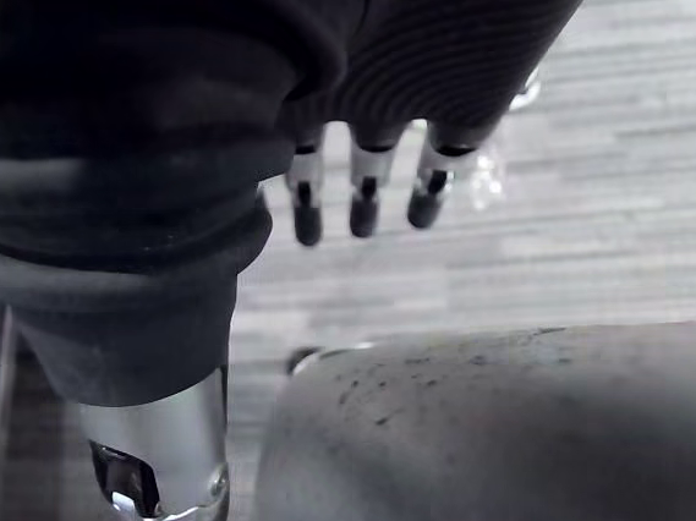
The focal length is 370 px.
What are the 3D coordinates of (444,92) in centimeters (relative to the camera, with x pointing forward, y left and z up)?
(8.5, -2.1, 3.7)

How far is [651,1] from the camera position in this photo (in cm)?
64.4

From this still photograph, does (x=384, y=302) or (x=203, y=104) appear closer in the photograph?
(x=203, y=104)

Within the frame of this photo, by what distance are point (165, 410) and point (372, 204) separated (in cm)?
12.7

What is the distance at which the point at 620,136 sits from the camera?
597mm

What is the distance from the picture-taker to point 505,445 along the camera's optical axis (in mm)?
103

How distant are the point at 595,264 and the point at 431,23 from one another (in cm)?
60.8

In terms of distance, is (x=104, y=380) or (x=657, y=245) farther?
(x=657, y=245)

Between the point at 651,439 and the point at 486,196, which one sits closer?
the point at 651,439

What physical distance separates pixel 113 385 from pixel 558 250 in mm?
622

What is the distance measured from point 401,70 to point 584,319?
1.924 feet

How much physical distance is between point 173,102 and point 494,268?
586 mm

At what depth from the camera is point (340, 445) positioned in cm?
11.9

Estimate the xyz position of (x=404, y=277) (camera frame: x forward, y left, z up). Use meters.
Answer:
(0.591, -0.089, -0.027)

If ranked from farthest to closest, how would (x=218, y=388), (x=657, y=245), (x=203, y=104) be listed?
1. (x=657, y=245)
2. (x=218, y=388)
3. (x=203, y=104)

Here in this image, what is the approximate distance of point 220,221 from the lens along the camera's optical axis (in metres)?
0.06

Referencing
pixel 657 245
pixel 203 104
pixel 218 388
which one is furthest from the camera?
pixel 657 245

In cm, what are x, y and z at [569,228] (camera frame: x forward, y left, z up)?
(57.5, -33.7, 4.8)

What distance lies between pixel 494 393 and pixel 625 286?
55.7cm

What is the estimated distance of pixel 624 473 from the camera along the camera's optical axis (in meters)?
0.09

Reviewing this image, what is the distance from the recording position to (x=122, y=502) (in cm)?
8.3

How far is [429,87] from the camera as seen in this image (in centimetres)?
8.3

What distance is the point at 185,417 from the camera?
74mm
